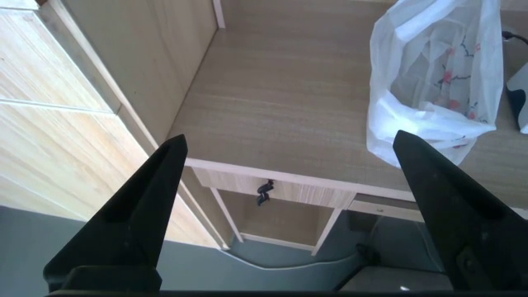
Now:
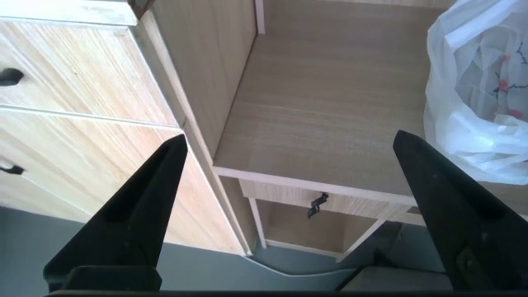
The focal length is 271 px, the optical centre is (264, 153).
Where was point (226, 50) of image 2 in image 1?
[173, 42]
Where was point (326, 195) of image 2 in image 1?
[271, 182]
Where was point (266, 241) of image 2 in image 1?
[242, 234]
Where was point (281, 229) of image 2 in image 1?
[257, 223]
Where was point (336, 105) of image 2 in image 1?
[286, 95]
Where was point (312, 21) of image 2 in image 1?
[273, 16]
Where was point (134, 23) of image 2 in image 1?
[36, 7]
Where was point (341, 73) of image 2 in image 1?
[294, 66]
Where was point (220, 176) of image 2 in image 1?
hidden
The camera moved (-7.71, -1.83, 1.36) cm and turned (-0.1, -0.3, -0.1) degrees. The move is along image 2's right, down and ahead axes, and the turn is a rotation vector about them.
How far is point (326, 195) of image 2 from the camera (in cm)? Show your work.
Match in image 1: (271, 182)
Lens distortion: small
Without the rotation = (271, 182) rotated by (0.1, 0.3, 0.1) degrees = (272, 182)
Shift in x = 272 − 326 = -54 px
Pixels from centre = 272 − 264 = 8 px
Depth = (focal length × move right − pixels from centre × move ahead) / shift = (271 × (-7.71) − 8 × 1.36) / (-54) = (-2089.41 − 10.88) / (-54) = -2100.29 / (-54) = 38.9 cm
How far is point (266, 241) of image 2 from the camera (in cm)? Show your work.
Match in image 1: (242, 234)
Lens distortion: small
Without the rotation = (242, 234) rotated by (0.1, 0.3, 0.1) degrees = (243, 233)
Shift in x = 243 − 266 = -23 px
Pixels from centre = 243 − 264 = -21 px
Depth = (focal length × move right − pixels from centre × move ahead) / shift = (271 × (-7.71) − (-21) × 1.36) / (-23) = (-2089.41 − (-28.56)) / (-23) = -2060.85 / (-23) = 89.6 cm
